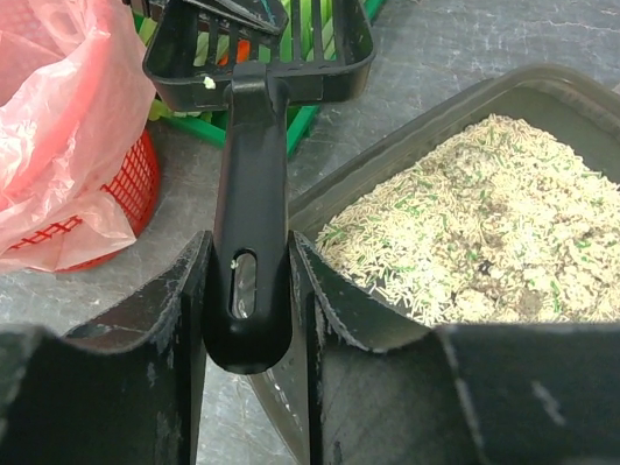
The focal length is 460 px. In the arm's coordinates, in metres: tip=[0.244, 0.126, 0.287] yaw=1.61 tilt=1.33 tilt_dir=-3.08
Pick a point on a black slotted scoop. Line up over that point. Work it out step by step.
Black slotted scoop: at (268, 74)
Spot straight below the gripper: (247, 241)
Offset right in the picture ≈ 0.008 m
Offset up in the picture ≈ 0.077 m
Picture right, in the arm's axes = (cos(yaw), sin(yaw)) = (cos(1.61), sin(1.61)) = (-0.039, 0.999)
Picture up, in the arm's axes = (-sin(yaw), cos(yaw)) = (-0.999, -0.039)
Move = offset right × picture right + offset up × picture up = 0.008 × (-0.039, 0.999) + 0.077 × (-0.999, -0.039) = (-0.077, 0.005) m
New position = tip + move = (0.244, 0.126) + (-0.077, 0.005) = (0.167, 0.131) m
Length of the move = √((-0.077)² + 0.005²) = 0.077 m
Already lined up (within 0.02 m)? 0.077 ≥ 0.02, so no
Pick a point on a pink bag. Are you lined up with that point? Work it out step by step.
Pink bag: at (19, 94)
Spot straight below the gripper: (247, 241)
Offset right in the picture ≈ -0.126 m
Offset up in the picture ≈ 0.100 m
Picture right, in the arm's axes = (cos(yaw), sin(yaw)) = (cos(1.61), sin(1.61)) = (-0.039, 0.999)
Picture up, in the arm's axes = (-sin(yaw), cos(yaw)) = (-0.999, -0.039)
Move = offset right × picture right + offset up × picture up = -0.126 × (-0.039, 0.999) + 0.100 × (-0.999, -0.039) = (-0.095, -0.130) m
New position = tip + move = (0.244, 0.126) + (-0.095, -0.130) = (0.149, -0.004) m
Length of the move = √((-0.095)² + (-0.130)²) = 0.161 m
Lined up (within 0.02 m)? 0.161 ≥ 0.02, so no
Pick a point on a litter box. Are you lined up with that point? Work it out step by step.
Litter box: at (561, 103)
Spot straight below the gripper: (247, 241)
Offset right in the picture ≈ 0.230 m
Offset up in the picture ≈ 0.164 m
Picture right, in the arm's axes = (cos(yaw), sin(yaw)) = (cos(1.61), sin(1.61)) = (-0.039, 0.999)
Picture up, in the arm's axes = (-sin(yaw), cos(yaw)) = (-0.999, -0.039)
Move = offset right × picture right + offset up × picture up = 0.230 × (-0.039, 0.999) + 0.164 × (-0.999, -0.039) = (-0.173, 0.223) m
New position = tip + move = (0.244, 0.126) + (-0.173, 0.223) = (0.071, 0.349) m
Length of the move = √((-0.173)² + 0.223²) = 0.282 m
Lined up (within 0.02 m)? 0.282 ≥ 0.02, so no
